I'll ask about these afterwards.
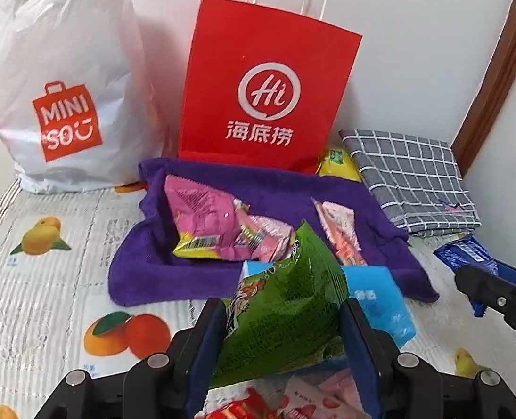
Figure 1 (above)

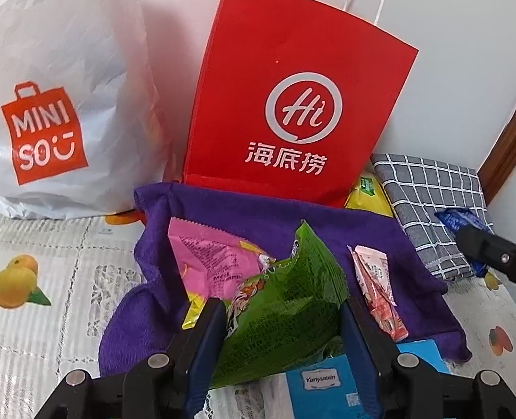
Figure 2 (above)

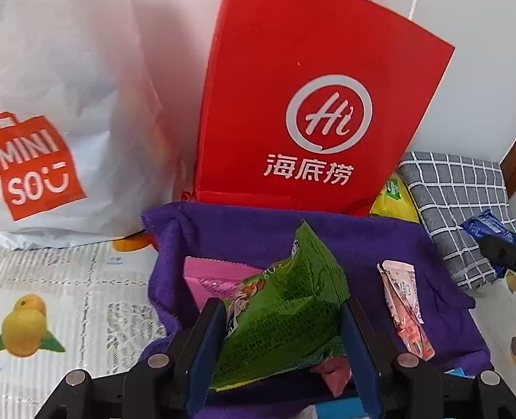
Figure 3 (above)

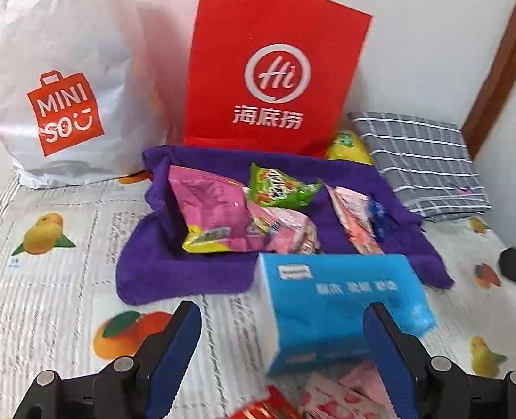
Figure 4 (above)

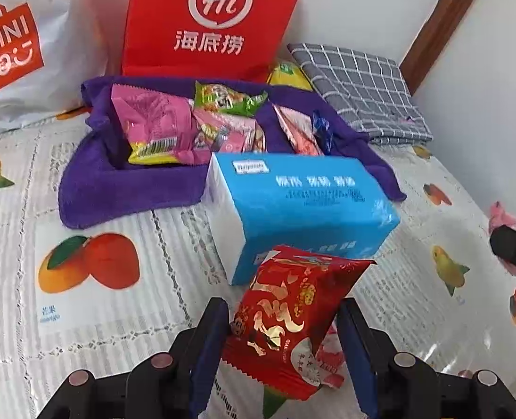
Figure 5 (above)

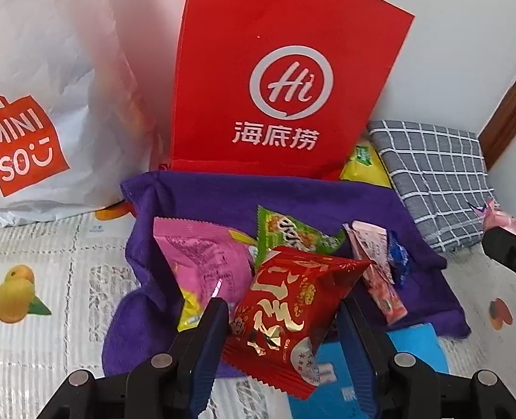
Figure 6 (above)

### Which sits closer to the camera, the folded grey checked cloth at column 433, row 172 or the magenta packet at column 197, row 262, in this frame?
The magenta packet

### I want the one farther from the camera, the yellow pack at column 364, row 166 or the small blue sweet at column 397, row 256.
The yellow pack

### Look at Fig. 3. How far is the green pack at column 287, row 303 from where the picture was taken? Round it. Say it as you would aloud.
Four inches

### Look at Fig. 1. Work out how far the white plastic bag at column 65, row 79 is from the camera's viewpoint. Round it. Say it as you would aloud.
Ten inches

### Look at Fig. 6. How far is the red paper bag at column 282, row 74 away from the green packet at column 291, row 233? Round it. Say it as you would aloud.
Six inches

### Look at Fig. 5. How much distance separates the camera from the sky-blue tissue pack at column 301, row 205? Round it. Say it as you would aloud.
Eight inches

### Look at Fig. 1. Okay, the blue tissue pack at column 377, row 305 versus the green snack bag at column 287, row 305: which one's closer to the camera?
The green snack bag

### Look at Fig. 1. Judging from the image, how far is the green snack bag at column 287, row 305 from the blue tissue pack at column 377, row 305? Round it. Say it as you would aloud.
Seven inches

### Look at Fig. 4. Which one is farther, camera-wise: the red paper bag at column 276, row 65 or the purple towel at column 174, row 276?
The red paper bag

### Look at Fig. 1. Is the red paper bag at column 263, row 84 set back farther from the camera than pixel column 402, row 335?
Yes

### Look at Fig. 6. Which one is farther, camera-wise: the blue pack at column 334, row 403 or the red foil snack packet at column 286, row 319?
The blue pack

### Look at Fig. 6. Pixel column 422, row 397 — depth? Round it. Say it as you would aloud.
Two inches

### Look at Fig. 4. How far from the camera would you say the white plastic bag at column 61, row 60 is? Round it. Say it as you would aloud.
Nine inches

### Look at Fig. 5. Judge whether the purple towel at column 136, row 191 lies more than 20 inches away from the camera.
No

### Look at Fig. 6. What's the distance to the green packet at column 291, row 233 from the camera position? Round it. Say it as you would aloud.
Ten inches

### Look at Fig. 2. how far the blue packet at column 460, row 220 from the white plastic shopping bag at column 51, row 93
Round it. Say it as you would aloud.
Thirteen inches

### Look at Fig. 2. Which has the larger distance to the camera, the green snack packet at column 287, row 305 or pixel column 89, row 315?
Pixel column 89, row 315

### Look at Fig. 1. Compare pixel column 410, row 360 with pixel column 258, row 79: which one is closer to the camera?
Pixel column 410, row 360

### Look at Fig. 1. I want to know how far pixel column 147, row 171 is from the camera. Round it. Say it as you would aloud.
Fifteen inches

